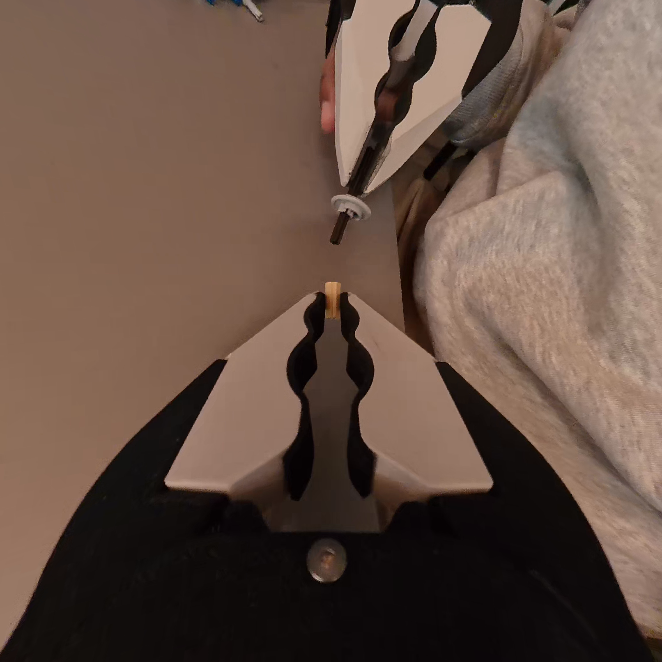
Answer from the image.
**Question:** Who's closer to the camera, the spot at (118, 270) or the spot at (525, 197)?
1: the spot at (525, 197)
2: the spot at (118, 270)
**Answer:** 2

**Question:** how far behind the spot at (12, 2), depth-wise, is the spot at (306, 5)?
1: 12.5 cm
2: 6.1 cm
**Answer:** 1

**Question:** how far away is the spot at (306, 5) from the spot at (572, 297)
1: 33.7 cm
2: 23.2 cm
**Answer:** 1

